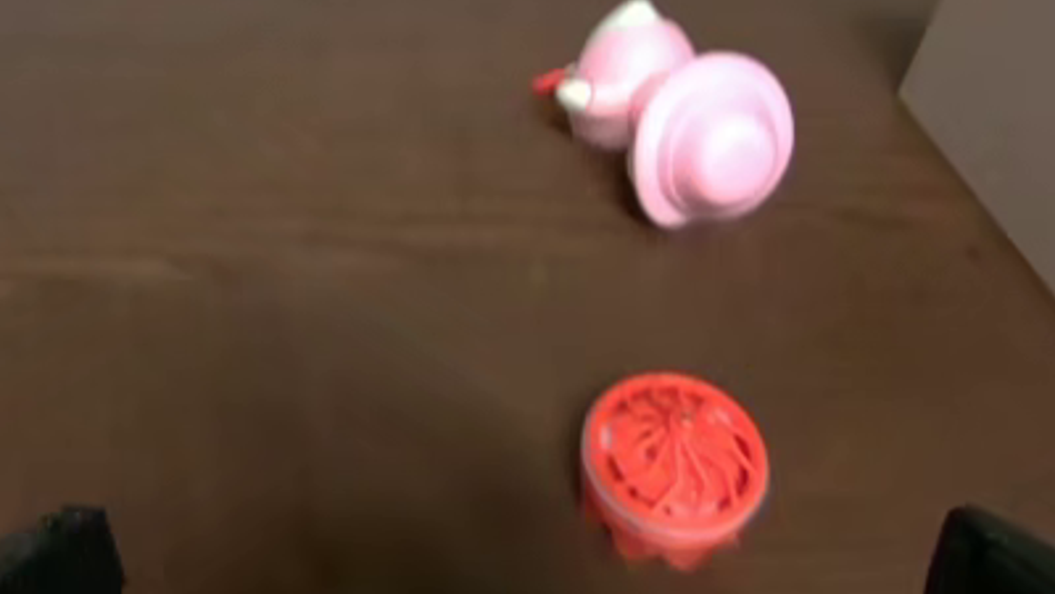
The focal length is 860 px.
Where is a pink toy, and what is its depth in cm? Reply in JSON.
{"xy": [663, 101], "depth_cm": 30.6}
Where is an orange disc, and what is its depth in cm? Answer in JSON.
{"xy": [673, 447], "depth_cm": 24.0}
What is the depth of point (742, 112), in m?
0.304
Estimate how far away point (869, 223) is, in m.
0.344
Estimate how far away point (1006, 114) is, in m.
0.335
